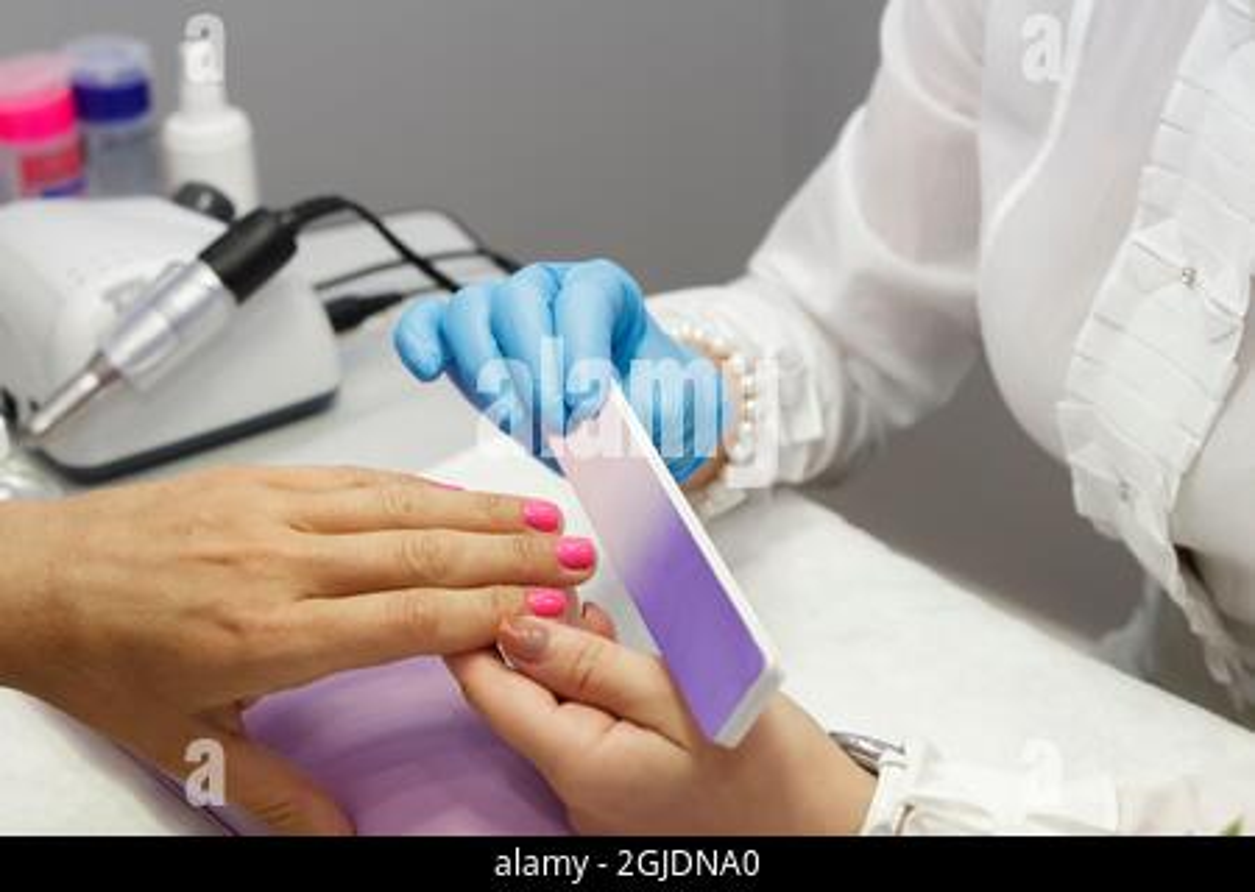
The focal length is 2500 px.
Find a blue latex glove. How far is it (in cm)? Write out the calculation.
Location: (567, 358)
Endpoints: (405, 313), (726, 402)
Apparent size = sqrt((726 - 405)^2 + (402 - 313)^2) = 333 px
Physical size: about 12.5 cm
Distance = focal length * physical size / apparent size = 2500 * 12.5 / 333 = 93.8 cm
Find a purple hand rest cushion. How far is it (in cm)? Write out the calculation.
Location: (408, 756)
Endpoints: (263, 701), (564, 818)
Apparent size = sqrt((564 - 263)^2 + (818 - 701)^2) = 323 px
Physical size: about 11.2 cm
Distance = focal length * physical size / apparent size = 2500 * 11.2 / 323 = 86.7 cm
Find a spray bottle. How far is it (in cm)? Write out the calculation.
Location: (210, 126)
Endpoints: (193, 20), (241, 213)
Apparent size = sqrt((241 - 193)^2 + (213 - 20)^2) = 199 px
Physical size: about 9.1 cm
Distance = focal length * physical size / apparent size = 2500 * 9.1 / 199 = 114.3 cm
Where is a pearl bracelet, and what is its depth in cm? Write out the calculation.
Location: (746, 413)
Endpoints: (718, 333), (734, 505)
Apparent size = sqrt((734 - 718)^2 + (505 - 333)^2) = 173 px
Physical size: about 7.3 cm
Distance = focal length * physical size / apparent size = 2500 * 7.3 / 173 = 105.5 cm
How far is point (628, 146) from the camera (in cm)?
139.7
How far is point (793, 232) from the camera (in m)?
1.143
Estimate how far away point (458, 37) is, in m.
1.277
